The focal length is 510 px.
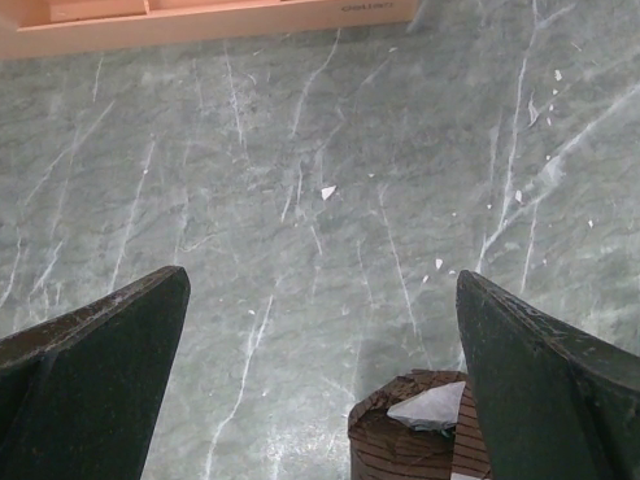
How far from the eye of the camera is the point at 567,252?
0.320 m

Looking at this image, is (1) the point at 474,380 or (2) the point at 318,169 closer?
(1) the point at 474,380

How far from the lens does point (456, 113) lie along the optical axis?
0.325m

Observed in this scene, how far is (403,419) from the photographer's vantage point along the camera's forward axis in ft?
0.836

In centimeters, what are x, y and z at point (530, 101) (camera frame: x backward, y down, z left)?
(-32.0, -9.0, -13.7)

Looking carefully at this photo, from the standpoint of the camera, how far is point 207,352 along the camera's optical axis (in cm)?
34.3

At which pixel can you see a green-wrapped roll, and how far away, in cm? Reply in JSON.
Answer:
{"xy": [426, 452], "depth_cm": 23.5}

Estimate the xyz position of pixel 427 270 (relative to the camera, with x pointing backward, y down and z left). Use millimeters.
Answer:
(-328, 20, -70)

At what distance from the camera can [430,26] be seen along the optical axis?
326 mm

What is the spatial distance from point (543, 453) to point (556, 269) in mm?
261

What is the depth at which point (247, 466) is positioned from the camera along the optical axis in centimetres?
34.2

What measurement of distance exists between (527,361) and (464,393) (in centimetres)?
15.9

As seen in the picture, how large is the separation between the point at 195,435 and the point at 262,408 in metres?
0.049

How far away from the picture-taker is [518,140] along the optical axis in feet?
1.055

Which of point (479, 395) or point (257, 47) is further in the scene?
point (257, 47)

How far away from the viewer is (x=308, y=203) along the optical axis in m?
0.335

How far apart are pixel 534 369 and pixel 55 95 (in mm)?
363

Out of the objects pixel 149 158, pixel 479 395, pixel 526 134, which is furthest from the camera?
pixel 149 158
